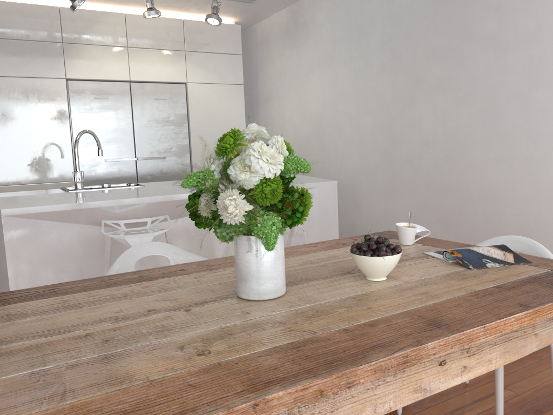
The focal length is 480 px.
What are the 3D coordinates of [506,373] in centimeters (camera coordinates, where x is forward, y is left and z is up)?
(230, -111, -80)

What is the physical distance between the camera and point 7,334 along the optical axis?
3.44 ft

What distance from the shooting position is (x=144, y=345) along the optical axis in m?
0.96

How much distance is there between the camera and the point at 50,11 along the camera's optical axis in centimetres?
417

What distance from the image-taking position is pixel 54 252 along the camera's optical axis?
2612mm

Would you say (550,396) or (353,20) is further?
(353,20)

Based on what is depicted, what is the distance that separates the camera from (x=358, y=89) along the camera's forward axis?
12.9 ft

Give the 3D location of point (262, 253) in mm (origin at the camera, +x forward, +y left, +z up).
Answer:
(1191, 36, -115)

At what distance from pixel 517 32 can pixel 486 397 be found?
1968mm

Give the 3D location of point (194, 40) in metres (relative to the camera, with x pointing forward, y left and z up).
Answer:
(4.83, 0.82, 1.69)

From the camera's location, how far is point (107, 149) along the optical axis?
4.51 m

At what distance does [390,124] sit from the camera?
364 cm

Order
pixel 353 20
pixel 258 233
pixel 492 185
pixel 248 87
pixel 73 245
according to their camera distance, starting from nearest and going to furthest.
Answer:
pixel 258 233
pixel 73 245
pixel 492 185
pixel 353 20
pixel 248 87

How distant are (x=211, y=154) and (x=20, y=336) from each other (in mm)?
584

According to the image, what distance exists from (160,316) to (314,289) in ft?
1.33

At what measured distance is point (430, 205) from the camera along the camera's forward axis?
11.1ft

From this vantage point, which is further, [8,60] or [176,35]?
[176,35]

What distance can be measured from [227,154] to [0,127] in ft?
12.2

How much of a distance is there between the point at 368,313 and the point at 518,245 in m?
1.19

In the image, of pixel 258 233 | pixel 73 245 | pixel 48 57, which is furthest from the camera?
pixel 48 57

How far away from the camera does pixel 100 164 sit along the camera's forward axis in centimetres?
449

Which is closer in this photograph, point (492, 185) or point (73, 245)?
point (73, 245)

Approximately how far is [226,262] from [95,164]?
128 inches
